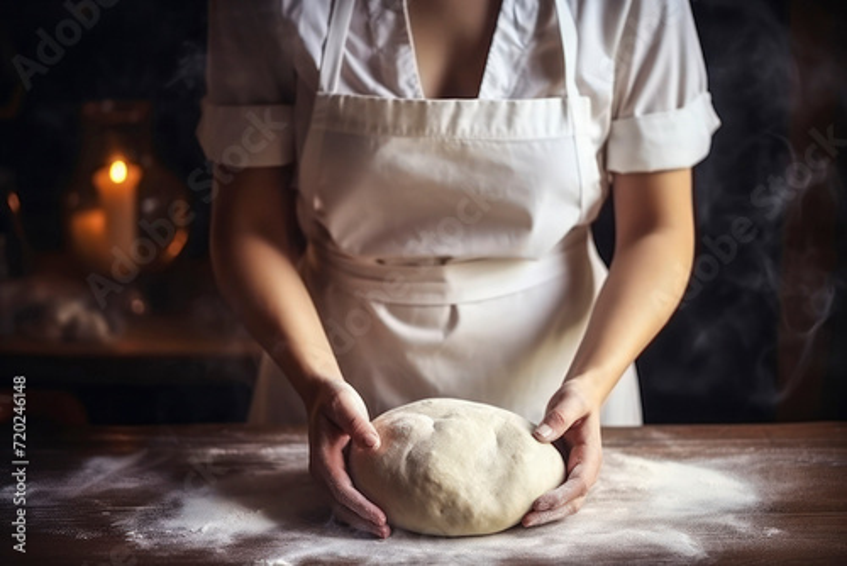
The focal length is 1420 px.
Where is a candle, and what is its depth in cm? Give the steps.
Position in the image: (119, 202)
Opposite edges: (116, 160), (122, 251)
Apparent size = sqrt((122 - 116)^2 + (251 - 160)^2) = 91 px
Physical size: about 13.0 cm
Depth = focal length * physical size / apparent size = 1420 * 13.0 / 91 = 202.9 cm
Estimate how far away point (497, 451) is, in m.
1.230
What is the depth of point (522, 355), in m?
1.446
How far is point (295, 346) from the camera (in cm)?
134.5
